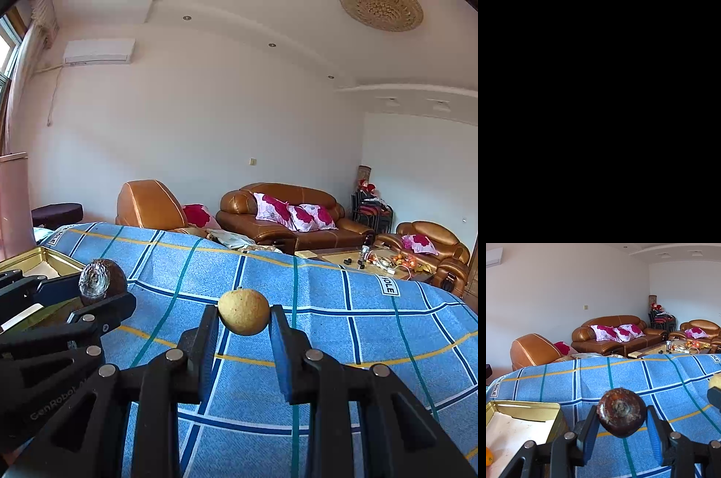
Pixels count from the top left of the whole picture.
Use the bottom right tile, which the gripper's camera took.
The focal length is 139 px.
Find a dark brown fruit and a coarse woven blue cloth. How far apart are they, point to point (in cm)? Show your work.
Dark brown fruit: at (621, 413), depth: about 10.2 cm
Coarse woven blue cloth: at (672, 382), depth: about 28.9 cm
Gap across the image: about 10.9 cm
Depth gap = 28.9 - 10.2 = 18.7 cm
Distance = sqrt(gap across the image^2 + depth gap^2) = sqrt(10.9^2 + 18.7^2) = 21.6 cm
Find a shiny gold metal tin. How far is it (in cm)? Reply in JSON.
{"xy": [524, 406], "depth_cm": 20.3}
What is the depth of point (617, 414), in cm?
10.2
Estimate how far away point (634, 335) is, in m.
2.743
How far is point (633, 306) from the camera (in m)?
3.553
